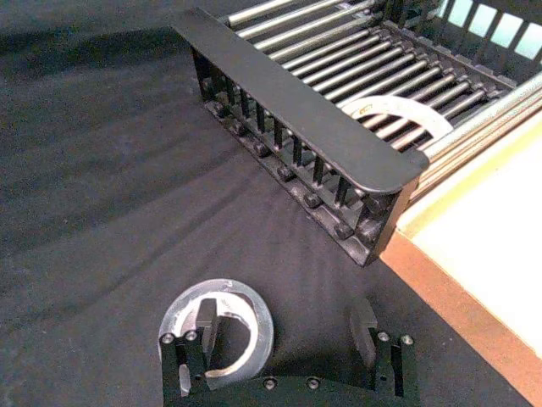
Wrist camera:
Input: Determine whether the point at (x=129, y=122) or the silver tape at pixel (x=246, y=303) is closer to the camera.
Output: The silver tape at pixel (x=246, y=303).
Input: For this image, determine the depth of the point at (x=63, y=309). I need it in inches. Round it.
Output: 8 inches.
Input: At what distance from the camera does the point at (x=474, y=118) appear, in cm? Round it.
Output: 18 centimeters.
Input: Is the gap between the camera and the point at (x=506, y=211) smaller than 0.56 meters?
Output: Yes.
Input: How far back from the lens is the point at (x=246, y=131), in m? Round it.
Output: 0.29 meters.
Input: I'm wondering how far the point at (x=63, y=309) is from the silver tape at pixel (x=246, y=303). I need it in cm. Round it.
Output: 12 centimeters.
